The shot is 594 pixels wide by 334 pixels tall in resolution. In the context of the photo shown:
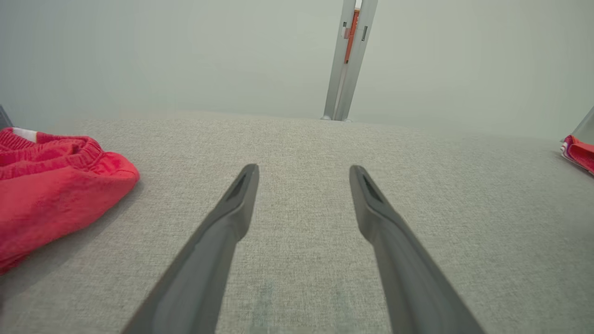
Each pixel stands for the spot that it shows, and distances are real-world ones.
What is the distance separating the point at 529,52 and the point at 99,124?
1059 mm

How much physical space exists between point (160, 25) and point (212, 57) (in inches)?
5.55

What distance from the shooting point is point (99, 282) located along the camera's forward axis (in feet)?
0.479

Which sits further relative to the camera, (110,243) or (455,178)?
(455,178)

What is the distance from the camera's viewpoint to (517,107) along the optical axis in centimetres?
73.9

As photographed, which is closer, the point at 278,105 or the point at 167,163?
the point at 167,163

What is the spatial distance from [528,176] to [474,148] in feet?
0.263

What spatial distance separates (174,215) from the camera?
0.635 feet

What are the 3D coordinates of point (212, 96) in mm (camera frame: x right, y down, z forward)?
(-251, -186, 668)

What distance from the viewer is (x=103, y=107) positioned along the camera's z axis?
2.177 feet

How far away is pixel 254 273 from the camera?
0.162 m

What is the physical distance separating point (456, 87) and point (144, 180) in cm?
83.2

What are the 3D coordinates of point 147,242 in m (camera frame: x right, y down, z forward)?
(-0.116, 0.066, 0.172)

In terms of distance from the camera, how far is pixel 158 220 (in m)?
0.189

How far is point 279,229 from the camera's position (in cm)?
19.3

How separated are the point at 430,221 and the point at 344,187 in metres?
0.089

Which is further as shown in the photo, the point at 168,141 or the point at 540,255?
the point at 168,141

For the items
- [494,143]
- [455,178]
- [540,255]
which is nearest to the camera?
[540,255]

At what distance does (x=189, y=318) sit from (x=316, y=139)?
28.7cm

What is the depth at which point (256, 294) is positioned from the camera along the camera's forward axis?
151 millimetres

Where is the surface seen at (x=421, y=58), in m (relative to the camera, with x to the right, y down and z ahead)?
(0.353, -0.285, 0.632)

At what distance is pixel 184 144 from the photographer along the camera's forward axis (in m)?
0.282

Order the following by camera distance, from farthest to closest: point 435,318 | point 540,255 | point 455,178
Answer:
point 455,178
point 540,255
point 435,318
